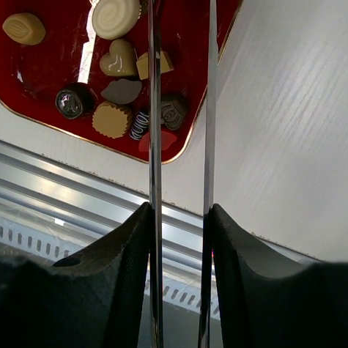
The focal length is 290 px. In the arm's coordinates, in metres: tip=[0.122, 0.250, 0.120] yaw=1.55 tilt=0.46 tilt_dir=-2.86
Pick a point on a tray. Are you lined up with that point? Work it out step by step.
Tray: pixel (39, 72)
Spot straight below the gripper: (202, 143)
Offset right in the picture ≈ -0.135 m
Offset up in the picture ≈ 0.056 m
Picture right, in the arm's axes = (cos(yaw), sin(yaw)) = (cos(1.55), sin(1.55)) = (0.021, 1.000)
Picture up, in the arm's axes = (-sin(yaw), cos(yaw)) = (-1.000, 0.021)
Move = offset right * picture right + offset up * picture up = -0.135 * (0.021, 1.000) + 0.056 * (-1.000, 0.021) = (-0.059, -0.134) m
New position = tip + move = (0.122, 0.250) + (-0.059, -0.134) = (0.063, 0.116) m
Length of the move = sqrt((-0.059)^2 + (-0.134)^2) = 0.146 m
Lined up (within 0.02 m)? 0.146 >= 0.02, so no
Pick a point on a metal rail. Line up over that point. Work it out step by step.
Metal rail: pixel (62, 191)
Spot straight below the gripper: (202, 143)
Offset right in the picture ≈ -0.141 m
Offset up in the picture ≈ -0.059 m
Picture right, in the arm's axes = (cos(yaw), sin(yaw)) = (cos(1.55), sin(1.55)) = (0.021, 1.000)
Picture up, in the arm's axes = (-sin(yaw), cos(yaw)) = (-1.000, 0.021)
Move = offset right * picture right + offset up * picture up = -0.141 * (0.021, 1.000) + (-0.059) * (-1.000, 0.021) = (0.056, -0.142) m
New position = tip + move = (0.122, 0.250) + (0.056, -0.142) = (0.178, 0.108) m
Length of the move = sqrt(0.056^2 + (-0.142)^2) = 0.153 m
Already lined up (within 0.02 m)? 0.153 >= 0.02, so no
